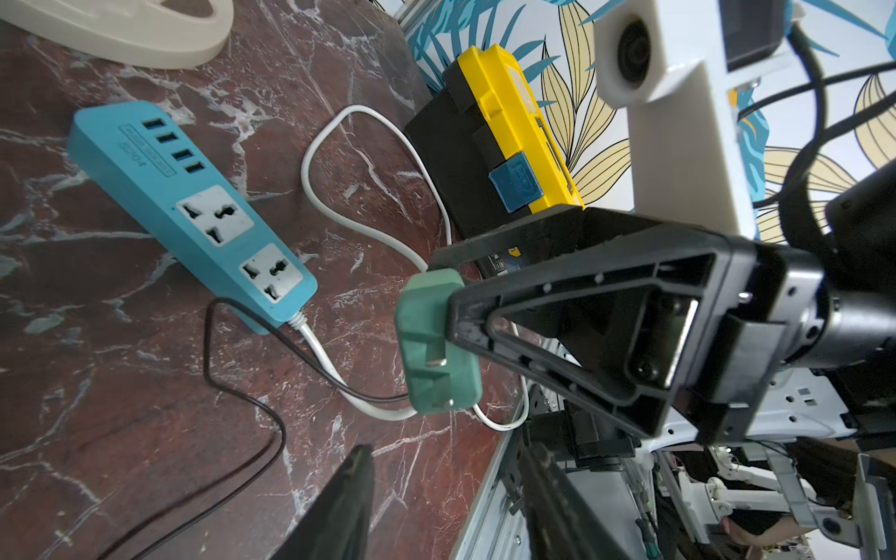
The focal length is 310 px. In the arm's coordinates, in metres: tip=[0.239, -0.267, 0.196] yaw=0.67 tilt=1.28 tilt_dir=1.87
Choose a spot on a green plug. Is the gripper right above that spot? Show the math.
Green plug: at (436, 350)
Spot straight below the gripper: (212, 491)
Offset right in the picture ≈ -0.008 m (as if seen from straight overhead; perspective puts the point's pixel right of the landing spot)
Offset up in the picture ≈ 0.028 m
Picture right, in the arm's axes = (cos(yaw), sin(yaw)) = (cos(0.67), sin(0.67)) = (0.784, 0.621)
Picture up, in the arm's axes = (-sin(yaw), cos(yaw)) = (-0.621, 0.784)
Move = offset right · picture right + offset up · picture up = -0.008 · (0.784, 0.621) + 0.028 · (-0.621, 0.784) = (-0.024, 0.017) m
New position = tip + move = (0.239, -0.267) + (-0.024, 0.017) = (0.215, -0.250) m
Length of the move = √((-0.024)² + 0.017²) = 0.029 m
Lined up (within 0.02 m)? 0.029 ≥ 0.02, so no
